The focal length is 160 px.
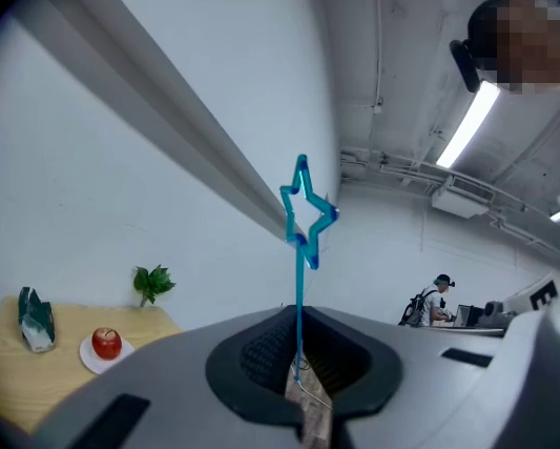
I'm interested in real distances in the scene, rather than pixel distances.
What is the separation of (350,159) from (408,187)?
4.935 feet

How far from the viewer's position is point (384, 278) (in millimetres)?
2415

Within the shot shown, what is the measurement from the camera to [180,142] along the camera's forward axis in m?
0.553

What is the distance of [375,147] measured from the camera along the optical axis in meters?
2.310

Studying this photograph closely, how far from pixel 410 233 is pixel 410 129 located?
75.07 inches

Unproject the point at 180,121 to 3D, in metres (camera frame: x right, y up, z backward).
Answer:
(-0.398, 0.400, -0.518)

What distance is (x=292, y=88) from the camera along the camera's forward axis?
31.74 inches

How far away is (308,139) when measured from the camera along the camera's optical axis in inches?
47.54

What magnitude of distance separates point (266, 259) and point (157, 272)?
3.221ft

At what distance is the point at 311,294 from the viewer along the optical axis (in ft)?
9.050

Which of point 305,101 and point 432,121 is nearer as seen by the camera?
point 305,101

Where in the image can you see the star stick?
(299,273)

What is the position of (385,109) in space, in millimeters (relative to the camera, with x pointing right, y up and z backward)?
(1395, 1605, -1627)

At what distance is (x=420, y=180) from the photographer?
228.1cm

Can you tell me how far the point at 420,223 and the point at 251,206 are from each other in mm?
3297

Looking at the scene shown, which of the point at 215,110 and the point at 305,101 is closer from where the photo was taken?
the point at 215,110

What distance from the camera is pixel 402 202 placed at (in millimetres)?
2722

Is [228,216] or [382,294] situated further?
[382,294]
